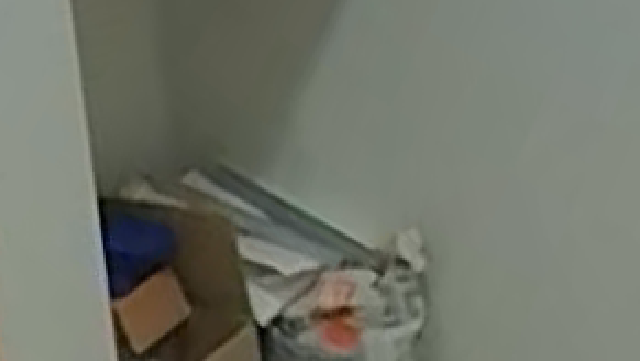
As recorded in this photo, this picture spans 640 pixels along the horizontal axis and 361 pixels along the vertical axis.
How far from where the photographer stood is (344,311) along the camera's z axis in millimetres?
2030

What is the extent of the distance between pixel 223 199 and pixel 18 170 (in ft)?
2.47

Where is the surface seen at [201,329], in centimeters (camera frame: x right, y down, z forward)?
(-15.9, 19.8, 200.6)

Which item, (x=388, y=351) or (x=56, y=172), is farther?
(x=388, y=351)

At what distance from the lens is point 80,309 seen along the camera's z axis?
1560 mm

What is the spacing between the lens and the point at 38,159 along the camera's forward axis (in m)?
1.44

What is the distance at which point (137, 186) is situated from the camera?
6.993ft

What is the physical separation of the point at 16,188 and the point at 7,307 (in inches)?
5.37

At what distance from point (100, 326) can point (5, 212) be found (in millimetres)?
203

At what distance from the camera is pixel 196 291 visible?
2.02 meters

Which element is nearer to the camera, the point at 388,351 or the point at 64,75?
the point at 64,75

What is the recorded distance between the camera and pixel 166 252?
6.673 ft

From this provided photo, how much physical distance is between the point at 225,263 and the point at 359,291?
18.3cm

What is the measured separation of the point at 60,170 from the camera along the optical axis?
1462mm

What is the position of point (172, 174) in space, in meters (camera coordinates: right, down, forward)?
(-0.213, -0.008, 2.166)

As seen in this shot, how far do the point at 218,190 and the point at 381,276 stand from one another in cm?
30.5

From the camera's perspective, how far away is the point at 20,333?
59.29 inches

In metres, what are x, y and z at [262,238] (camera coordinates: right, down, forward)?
(-0.080, 0.082, 2.106)

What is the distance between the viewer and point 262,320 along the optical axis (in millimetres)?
2084

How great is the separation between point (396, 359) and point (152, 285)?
341 mm
